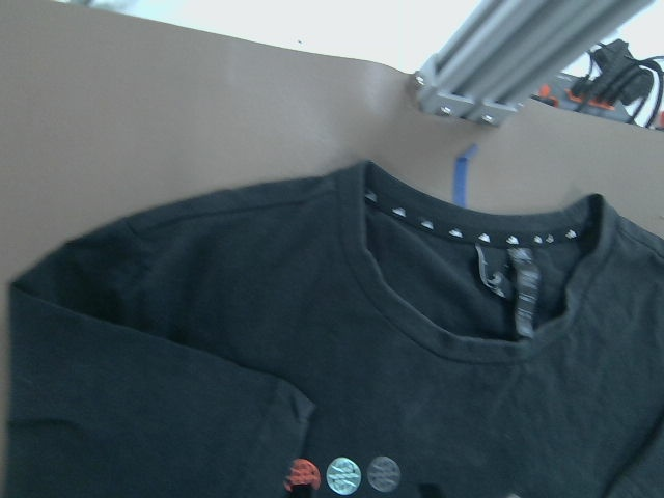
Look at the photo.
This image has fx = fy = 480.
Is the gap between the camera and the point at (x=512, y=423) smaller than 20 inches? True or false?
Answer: True.
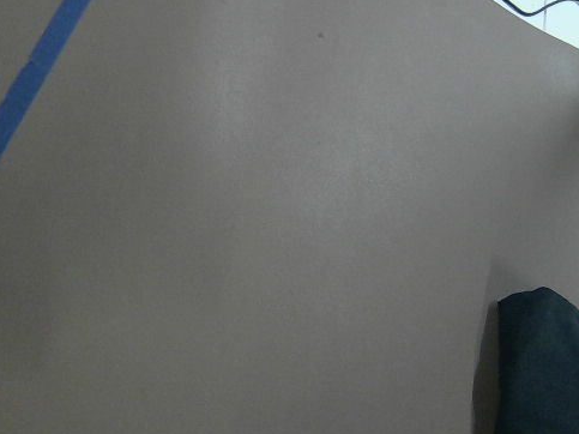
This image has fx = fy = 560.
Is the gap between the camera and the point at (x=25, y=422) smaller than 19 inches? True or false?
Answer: True.
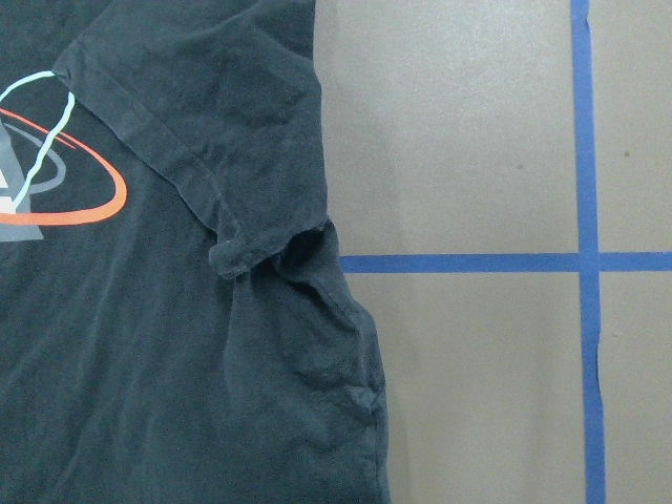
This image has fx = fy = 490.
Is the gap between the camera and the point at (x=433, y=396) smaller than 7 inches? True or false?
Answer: False.
